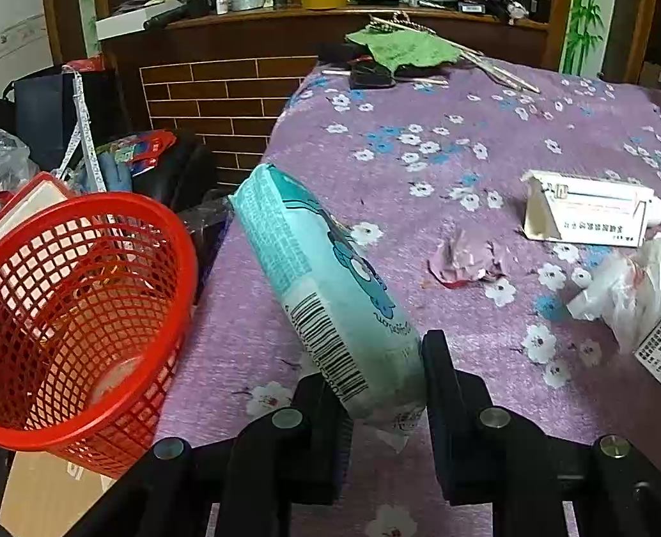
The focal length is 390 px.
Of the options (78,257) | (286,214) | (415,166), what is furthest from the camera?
(415,166)

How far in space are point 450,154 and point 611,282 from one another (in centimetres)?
23.1

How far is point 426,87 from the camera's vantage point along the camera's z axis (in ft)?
1.714

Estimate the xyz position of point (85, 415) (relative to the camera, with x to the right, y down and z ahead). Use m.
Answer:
(-0.121, 0.071, 0.154)

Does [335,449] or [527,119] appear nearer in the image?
[335,449]

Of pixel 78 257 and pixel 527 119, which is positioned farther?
pixel 527 119

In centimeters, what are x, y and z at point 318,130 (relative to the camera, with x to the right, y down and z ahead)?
(-1.6, -14.9, 41.1)

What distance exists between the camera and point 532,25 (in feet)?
2.285

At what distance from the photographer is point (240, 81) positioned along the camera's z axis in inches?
34.90

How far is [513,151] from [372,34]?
347mm

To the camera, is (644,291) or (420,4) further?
(420,4)

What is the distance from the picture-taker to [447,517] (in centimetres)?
14.6

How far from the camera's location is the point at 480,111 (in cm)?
45.3

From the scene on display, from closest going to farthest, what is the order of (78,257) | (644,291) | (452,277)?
(644,291) → (452,277) → (78,257)

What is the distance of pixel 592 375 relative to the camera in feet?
0.612

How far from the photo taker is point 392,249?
0.897 feet

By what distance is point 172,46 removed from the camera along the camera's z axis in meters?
0.859

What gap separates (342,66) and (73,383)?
0.587m

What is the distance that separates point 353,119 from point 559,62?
71.4 centimetres

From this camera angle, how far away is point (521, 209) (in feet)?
0.998

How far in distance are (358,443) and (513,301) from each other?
0.136m

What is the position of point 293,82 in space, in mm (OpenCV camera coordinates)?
(-100, -434, 856)

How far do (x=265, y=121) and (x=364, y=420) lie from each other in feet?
3.169
